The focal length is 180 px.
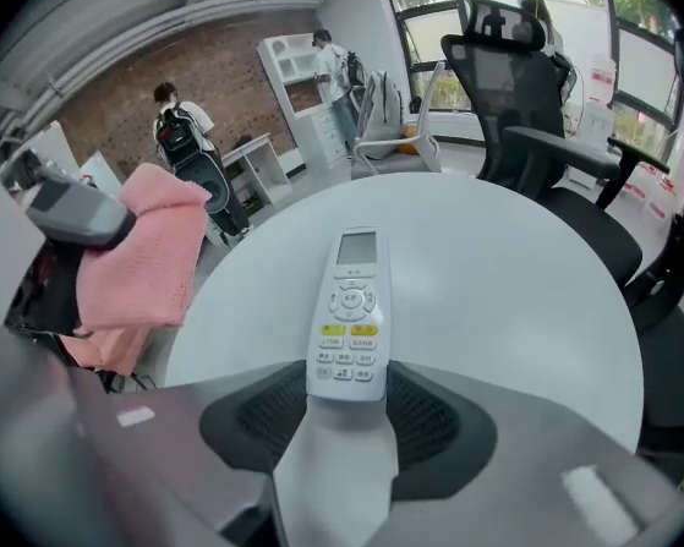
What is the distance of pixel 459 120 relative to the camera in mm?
1848

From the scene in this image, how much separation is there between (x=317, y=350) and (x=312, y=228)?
0.175 meters

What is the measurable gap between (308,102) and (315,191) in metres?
1.637

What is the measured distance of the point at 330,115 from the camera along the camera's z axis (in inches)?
82.06

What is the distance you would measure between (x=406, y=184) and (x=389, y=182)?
2.8 cm

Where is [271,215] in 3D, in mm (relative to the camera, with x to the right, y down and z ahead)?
(-851, -684, 2077)

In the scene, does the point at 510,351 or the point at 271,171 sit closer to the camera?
the point at 510,351

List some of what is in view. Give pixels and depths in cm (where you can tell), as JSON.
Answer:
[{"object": "remote control", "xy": [353, 305], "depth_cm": 12.3}, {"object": "backpack", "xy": [179, 129]}]

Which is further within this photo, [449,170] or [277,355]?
[449,170]

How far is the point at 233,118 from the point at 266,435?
3.053 meters

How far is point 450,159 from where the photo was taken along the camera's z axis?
1.805 metres

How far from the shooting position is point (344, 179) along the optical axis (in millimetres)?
2140

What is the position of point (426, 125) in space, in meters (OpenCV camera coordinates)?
(0.397, -0.708, 0.684)

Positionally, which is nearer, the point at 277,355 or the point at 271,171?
the point at 277,355

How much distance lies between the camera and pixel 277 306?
18.2cm

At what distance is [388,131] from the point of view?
77.5 cm

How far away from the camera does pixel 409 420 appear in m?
0.078

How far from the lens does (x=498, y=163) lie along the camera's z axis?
0.418 m
